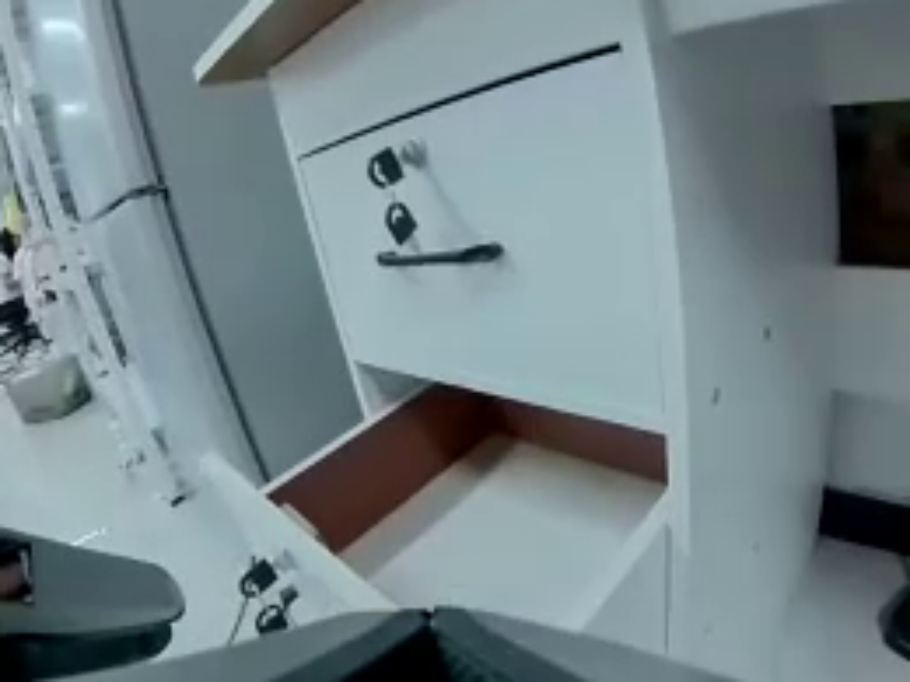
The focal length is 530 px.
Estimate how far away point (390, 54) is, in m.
0.290
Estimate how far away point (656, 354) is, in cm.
24.2
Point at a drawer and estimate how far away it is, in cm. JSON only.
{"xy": [519, 183], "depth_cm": 26.4}
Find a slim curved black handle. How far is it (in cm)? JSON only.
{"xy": [481, 250], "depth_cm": 28.8}
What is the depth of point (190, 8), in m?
0.632
